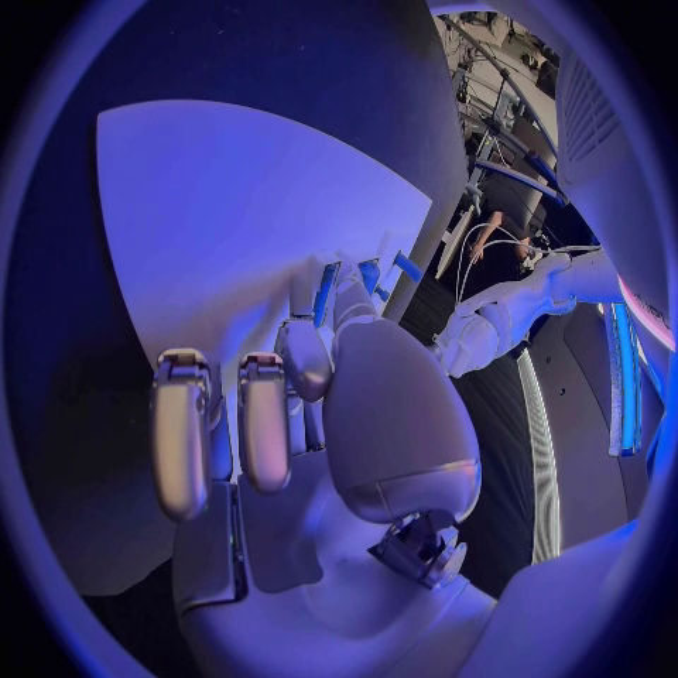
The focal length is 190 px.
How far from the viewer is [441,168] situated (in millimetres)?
238

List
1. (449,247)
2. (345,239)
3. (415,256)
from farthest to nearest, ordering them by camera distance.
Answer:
(449,247)
(415,256)
(345,239)

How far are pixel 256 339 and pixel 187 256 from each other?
71 mm

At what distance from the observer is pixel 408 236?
0.269 m

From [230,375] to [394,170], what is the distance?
0.657 feet

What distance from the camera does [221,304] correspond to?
0.090 meters

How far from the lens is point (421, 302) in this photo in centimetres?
180.1

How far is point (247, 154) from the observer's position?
0.199ft

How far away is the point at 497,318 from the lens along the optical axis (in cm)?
28.2

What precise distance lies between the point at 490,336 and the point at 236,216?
0.380 meters

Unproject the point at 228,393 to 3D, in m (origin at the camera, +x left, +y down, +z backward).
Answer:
(0.081, 0.034, -0.131)

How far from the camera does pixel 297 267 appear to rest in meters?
0.123

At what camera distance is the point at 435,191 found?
27.3 cm

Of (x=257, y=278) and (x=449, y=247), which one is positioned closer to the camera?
(x=257, y=278)

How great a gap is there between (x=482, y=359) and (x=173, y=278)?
16.12 inches

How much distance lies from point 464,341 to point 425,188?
0.218 metres

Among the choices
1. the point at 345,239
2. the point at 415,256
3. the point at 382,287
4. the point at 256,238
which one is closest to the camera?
the point at 256,238

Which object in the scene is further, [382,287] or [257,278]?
[382,287]

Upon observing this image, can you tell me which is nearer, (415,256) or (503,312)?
(503,312)

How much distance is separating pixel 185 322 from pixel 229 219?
4.6 cm

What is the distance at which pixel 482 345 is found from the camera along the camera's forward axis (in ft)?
0.903

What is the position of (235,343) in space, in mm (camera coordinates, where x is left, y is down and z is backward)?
(64, 3, -113)

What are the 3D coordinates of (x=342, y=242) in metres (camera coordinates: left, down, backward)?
(-0.007, -0.063, -0.147)
